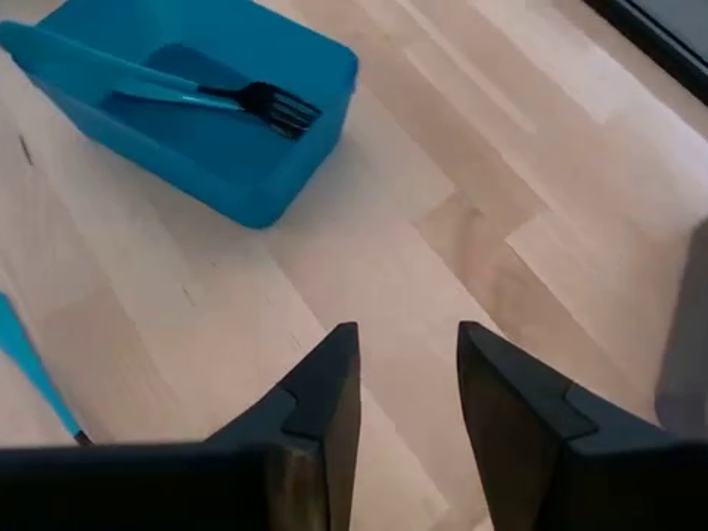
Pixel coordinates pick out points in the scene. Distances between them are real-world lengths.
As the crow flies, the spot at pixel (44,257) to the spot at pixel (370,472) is twenty-five centimetres.
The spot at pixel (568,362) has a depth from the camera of thirty centimetres.
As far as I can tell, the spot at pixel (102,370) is twenty-nine centimetres from the camera.
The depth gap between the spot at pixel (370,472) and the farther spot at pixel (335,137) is seven centimetres.
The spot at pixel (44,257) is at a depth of thirty-one centimetres.
